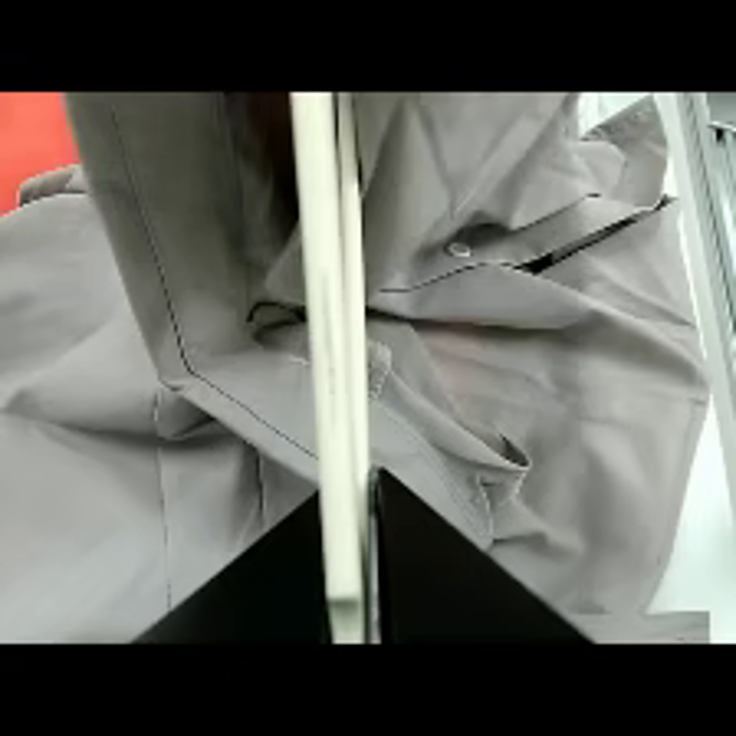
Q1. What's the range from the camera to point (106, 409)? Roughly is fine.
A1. 12 inches

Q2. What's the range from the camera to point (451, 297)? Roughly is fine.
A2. 15 inches

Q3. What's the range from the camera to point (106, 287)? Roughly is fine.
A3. 14 inches

